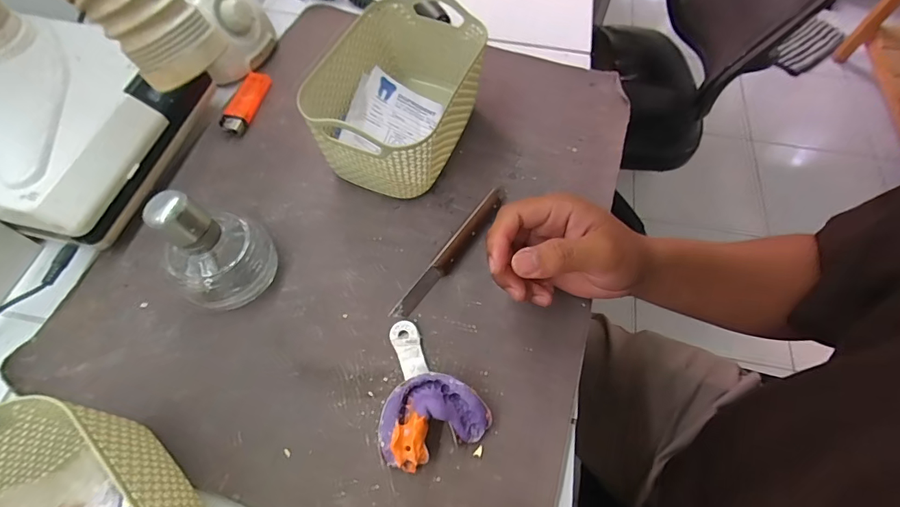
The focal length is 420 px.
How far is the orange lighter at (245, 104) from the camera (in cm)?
43.0
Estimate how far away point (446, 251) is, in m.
0.34
